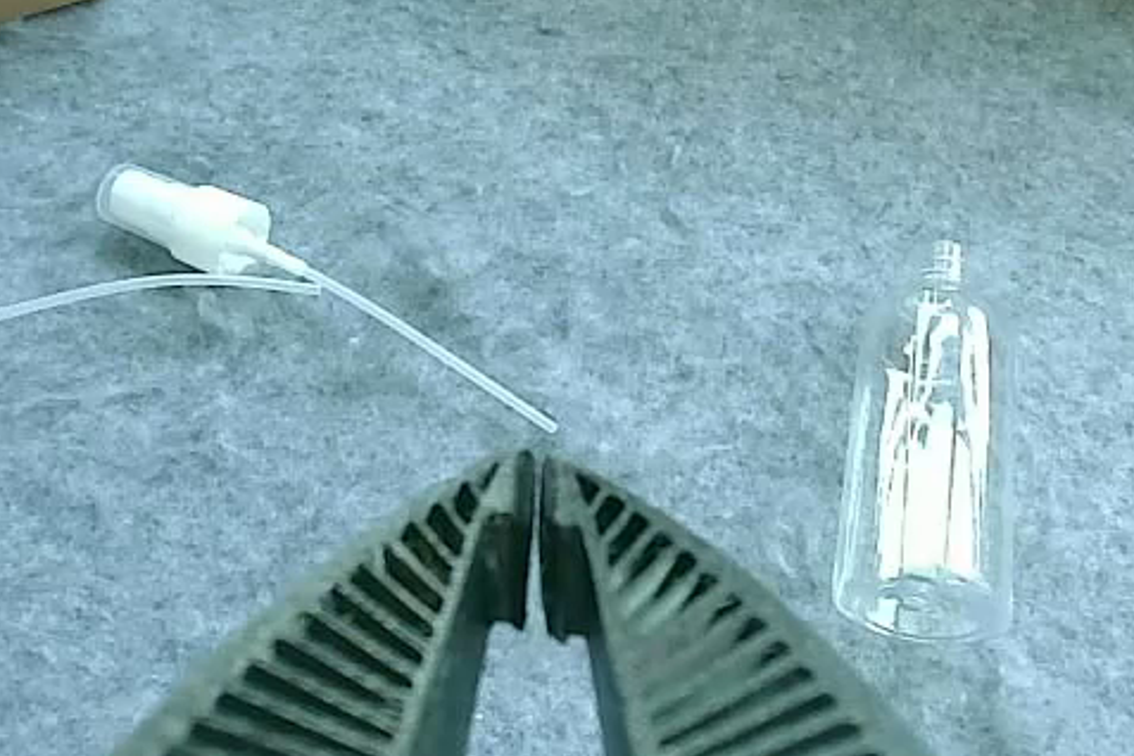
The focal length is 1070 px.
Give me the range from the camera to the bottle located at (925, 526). 11.3 inches.
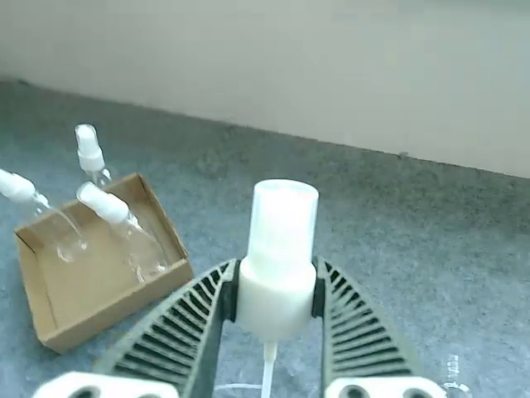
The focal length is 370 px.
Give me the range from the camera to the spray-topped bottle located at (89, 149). 14.5 inches.
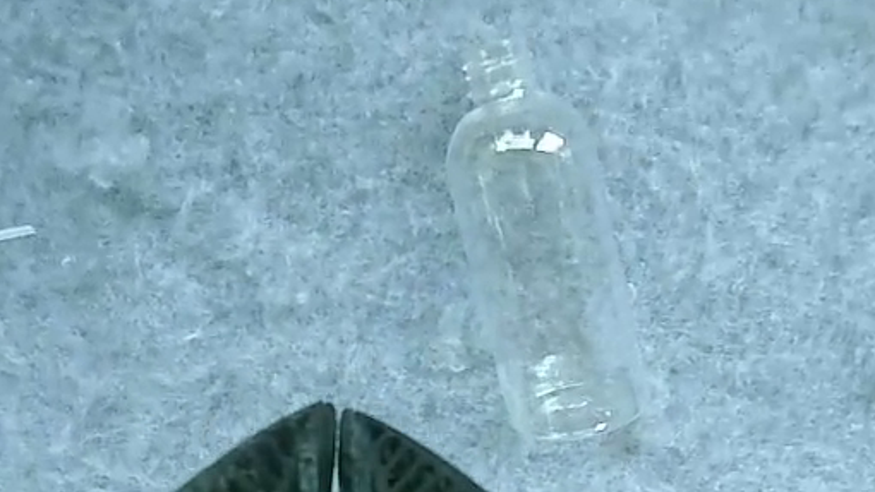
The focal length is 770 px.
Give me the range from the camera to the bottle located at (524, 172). 9.4 inches.
